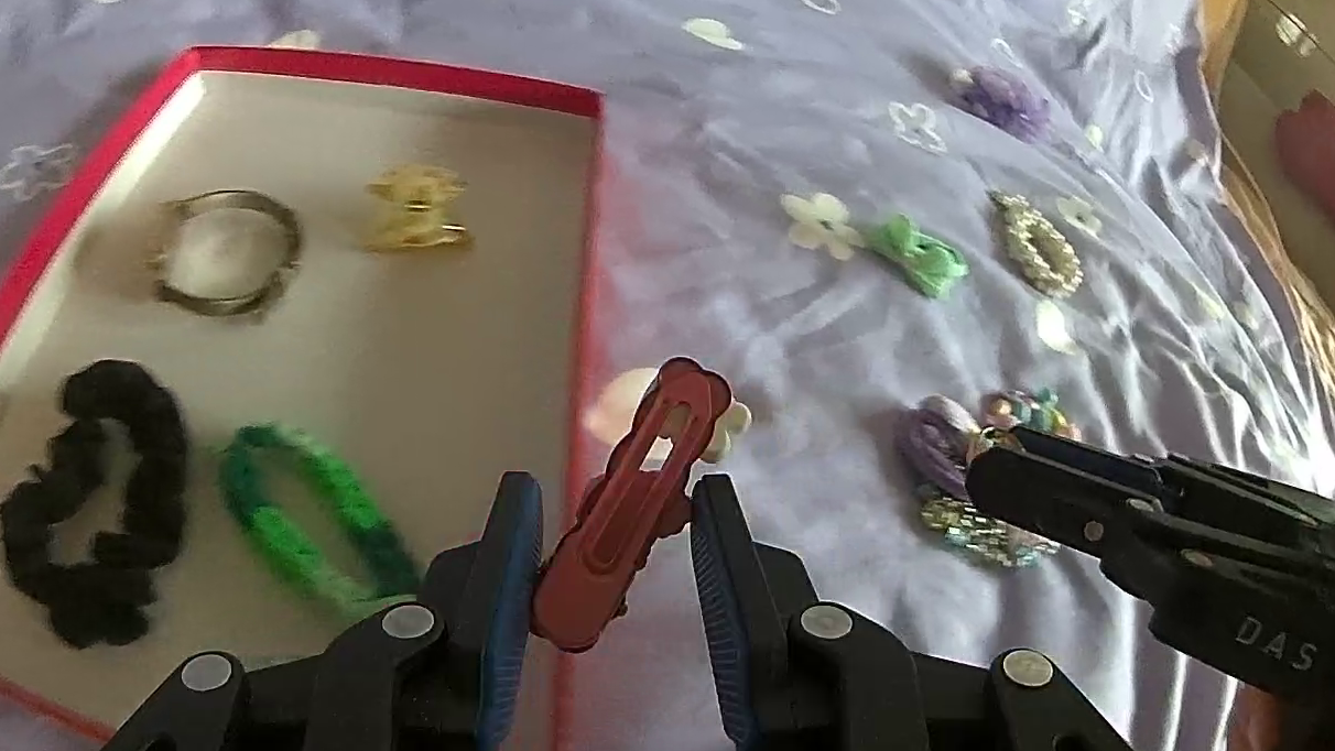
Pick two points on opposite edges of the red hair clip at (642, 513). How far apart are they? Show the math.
Real size ~ 1.8 cm
Opposite edges: (589, 484), (676, 532)
Apparent size = sqrt((676 - 589)**2 + (532 - 484)**2) = 99 px
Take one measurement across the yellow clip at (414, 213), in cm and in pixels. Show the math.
Real size ~ 3.1 cm
Opposite edges: (412, 164), (417, 250)
Apparent size = sqrt((417 - 412)**2 + (250 - 164)**2) = 86 px
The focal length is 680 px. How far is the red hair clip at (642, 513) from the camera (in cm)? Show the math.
Distance = focal length * real size / apparent size = 680 * 1.8 / 99 = 12.4 cm
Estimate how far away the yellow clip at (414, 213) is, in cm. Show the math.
Distance = focal length * real size / apparent size = 680 * 3.1 / 86 = 24.5 cm
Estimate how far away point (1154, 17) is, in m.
0.569
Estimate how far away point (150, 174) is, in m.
0.247
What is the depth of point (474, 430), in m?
0.213
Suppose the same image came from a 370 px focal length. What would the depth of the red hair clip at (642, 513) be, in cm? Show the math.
Distance = focal length * real size / apparent size = 370 * 1.8 / 99 = 6.7 cm
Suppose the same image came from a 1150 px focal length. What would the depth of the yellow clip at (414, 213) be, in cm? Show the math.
Distance = focal length * real size / apparent size = 1150 * 3.1 / 86 = 41.5 cm
